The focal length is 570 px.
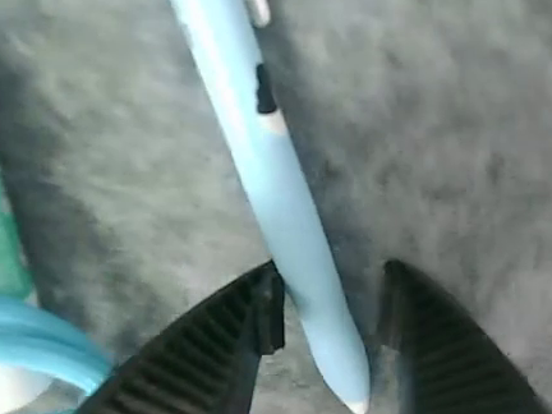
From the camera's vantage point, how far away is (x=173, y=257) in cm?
12.3

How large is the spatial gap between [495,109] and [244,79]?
0.045m

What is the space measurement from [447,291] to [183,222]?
0.056m

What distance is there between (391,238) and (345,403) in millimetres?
40

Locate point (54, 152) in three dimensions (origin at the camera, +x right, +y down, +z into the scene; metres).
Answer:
(-0.042, -0.010, 0.115)

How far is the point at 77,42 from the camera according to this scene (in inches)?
4.12

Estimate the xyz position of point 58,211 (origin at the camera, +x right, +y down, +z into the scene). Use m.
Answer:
(-0.043, 0.001, 0.120)

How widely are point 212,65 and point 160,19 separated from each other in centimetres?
1.6

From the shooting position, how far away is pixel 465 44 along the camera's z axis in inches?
3.79

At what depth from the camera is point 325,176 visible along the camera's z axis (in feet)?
0.362

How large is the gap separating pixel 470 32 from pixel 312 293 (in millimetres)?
56

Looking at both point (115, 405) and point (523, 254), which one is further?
point (523, 254)

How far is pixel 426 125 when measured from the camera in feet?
0.339

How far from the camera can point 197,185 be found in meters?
0.115

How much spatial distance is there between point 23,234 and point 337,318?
66 mm

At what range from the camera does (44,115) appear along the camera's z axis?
0.366 ft

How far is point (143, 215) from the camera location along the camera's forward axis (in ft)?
0.390

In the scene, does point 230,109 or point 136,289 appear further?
point 136,289

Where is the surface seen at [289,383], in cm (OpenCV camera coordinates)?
(0.3, 4.0, 13.3)

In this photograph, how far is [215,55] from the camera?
0.301 feet

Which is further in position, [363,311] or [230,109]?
[363,311]
